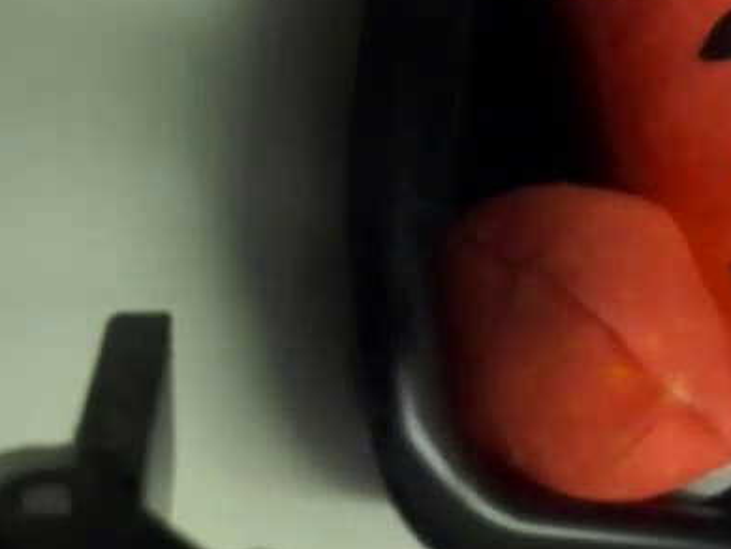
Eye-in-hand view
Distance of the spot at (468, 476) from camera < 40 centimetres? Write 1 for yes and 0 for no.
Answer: 1
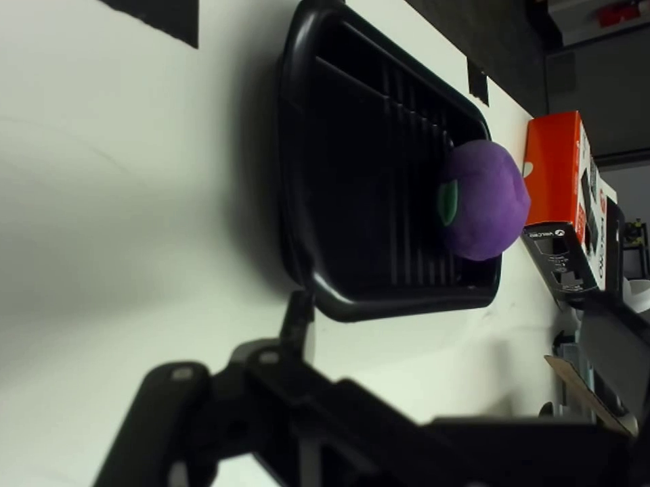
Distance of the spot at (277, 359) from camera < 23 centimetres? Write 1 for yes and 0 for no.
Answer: 1
